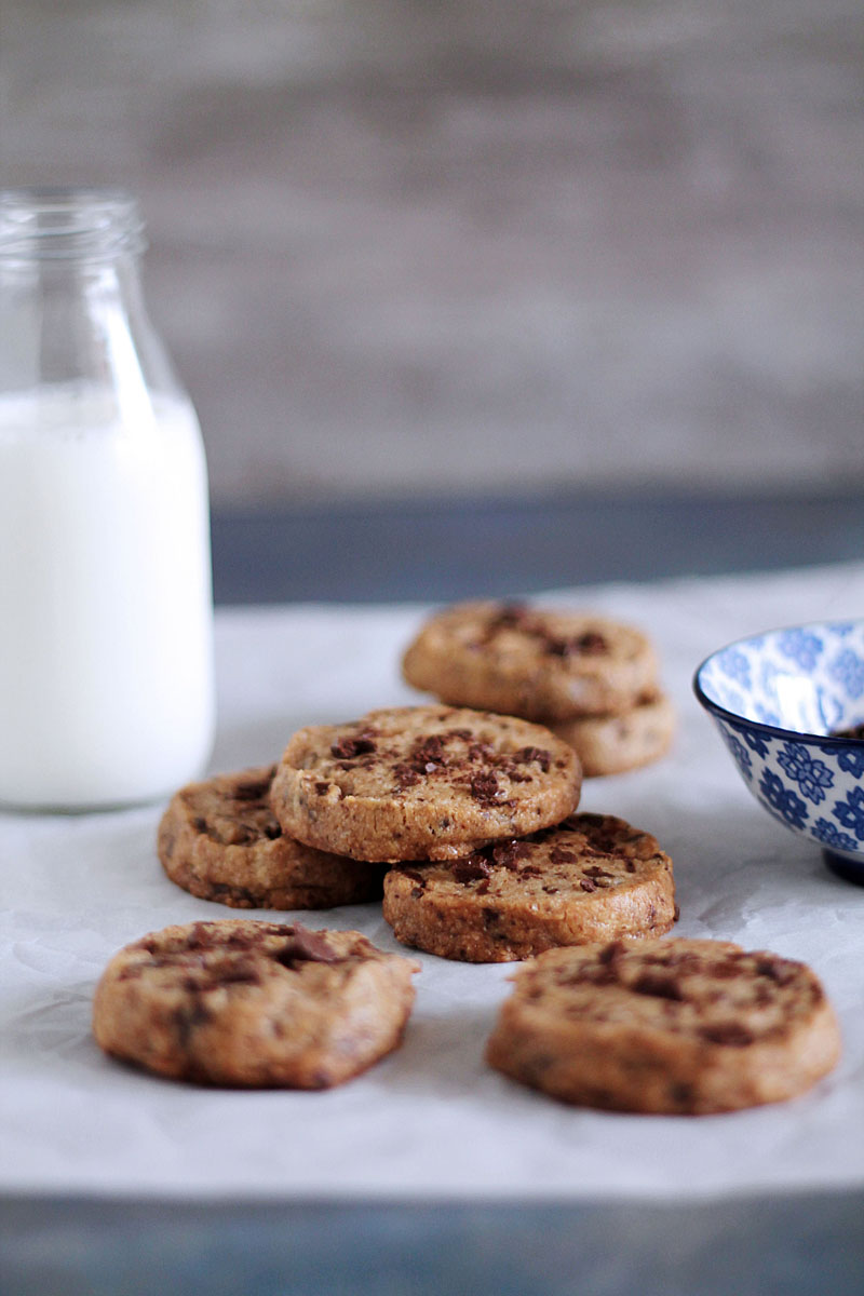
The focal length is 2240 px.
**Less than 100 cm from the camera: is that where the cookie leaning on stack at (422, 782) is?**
Yes.

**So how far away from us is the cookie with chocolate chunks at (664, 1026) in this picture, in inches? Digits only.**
15.6

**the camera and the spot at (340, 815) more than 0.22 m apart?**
Yes.

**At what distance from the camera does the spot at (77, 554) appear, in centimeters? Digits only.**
53.5

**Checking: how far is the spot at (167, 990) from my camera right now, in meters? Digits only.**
0.414

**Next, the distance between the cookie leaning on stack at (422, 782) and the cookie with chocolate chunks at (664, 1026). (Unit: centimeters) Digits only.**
10.0

